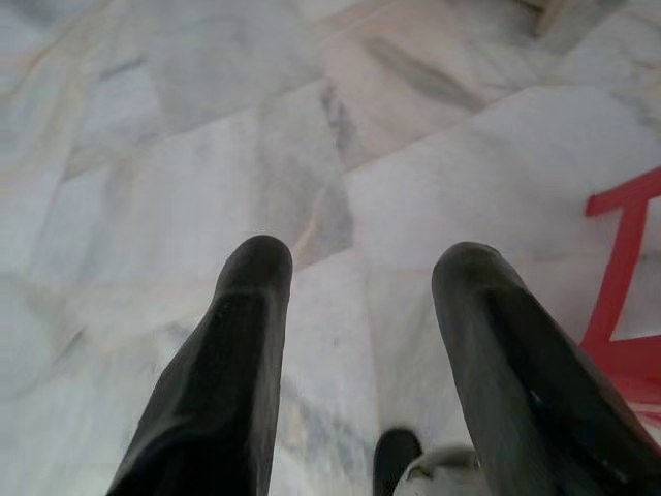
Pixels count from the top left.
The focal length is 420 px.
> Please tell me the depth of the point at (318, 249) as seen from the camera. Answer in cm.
Close to 69.8 centimeters.
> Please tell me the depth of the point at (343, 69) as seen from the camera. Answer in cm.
Close to 80.3 centimeters.
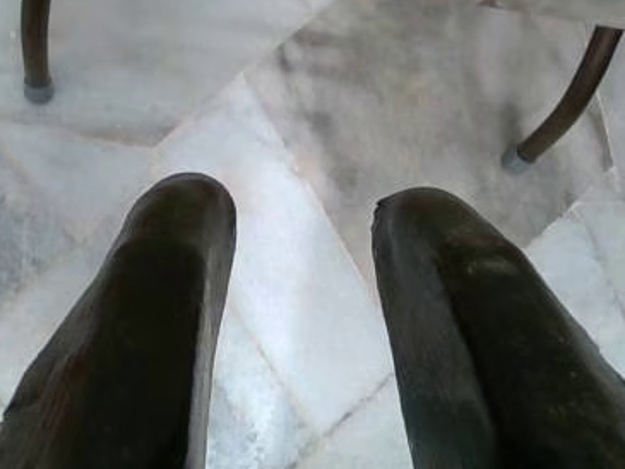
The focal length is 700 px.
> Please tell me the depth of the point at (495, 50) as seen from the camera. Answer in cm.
Close to 72.4 centimeters.
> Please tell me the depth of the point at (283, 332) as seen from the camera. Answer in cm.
Close to 68.0 centimeters.
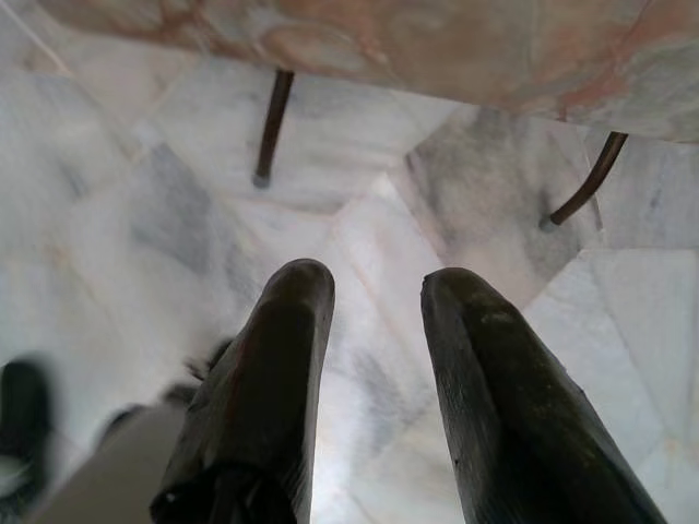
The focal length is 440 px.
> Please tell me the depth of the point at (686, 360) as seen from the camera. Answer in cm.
Close to 78.1 centimeters.
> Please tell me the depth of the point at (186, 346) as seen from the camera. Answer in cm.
Close to 62.9 centimeters.
